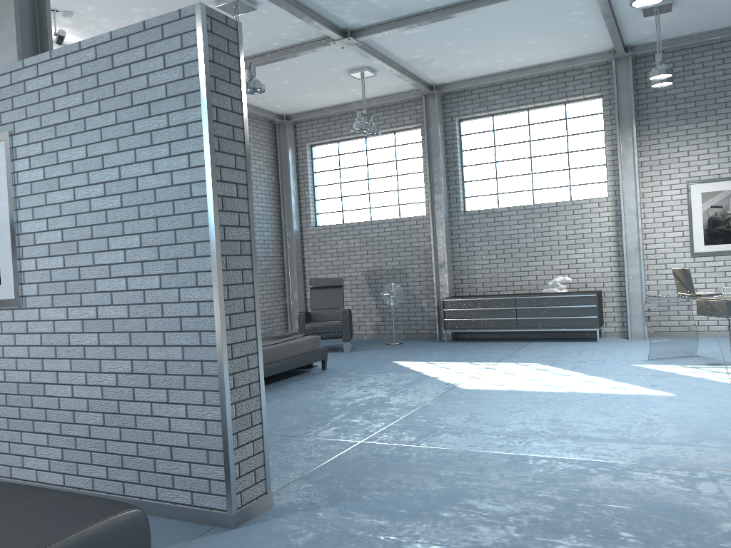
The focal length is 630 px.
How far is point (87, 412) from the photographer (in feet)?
11.3

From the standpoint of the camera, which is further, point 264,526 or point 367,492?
point 367,492

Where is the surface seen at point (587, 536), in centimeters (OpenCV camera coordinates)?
(95, 112, 269)

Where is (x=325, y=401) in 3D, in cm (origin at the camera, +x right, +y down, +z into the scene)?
(-37, 117, 583)

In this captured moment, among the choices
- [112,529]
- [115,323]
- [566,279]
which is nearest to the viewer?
[112,529]

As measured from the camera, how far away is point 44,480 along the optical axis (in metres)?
3.63

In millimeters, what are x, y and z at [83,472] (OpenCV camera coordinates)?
(-1548, 1092, 3479)

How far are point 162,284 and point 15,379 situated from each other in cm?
131

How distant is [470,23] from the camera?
7.45 meters

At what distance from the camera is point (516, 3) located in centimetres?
693

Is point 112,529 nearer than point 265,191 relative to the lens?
Yes

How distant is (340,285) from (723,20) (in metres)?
6.22

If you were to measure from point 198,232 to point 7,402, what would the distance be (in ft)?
5.86

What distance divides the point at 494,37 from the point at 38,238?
622 cm

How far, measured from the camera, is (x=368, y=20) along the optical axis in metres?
7.15

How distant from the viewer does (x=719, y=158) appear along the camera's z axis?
839 centimetres

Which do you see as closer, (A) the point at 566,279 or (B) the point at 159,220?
(B) the point at 159,220

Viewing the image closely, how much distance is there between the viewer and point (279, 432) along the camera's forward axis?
15.7 ft

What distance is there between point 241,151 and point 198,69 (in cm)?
44

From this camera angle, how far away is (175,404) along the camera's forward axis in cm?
315

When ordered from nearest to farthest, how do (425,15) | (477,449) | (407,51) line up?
(477,449), (425,15), (407,51)

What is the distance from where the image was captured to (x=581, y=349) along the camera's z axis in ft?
26.6

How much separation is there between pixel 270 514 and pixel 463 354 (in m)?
5.39
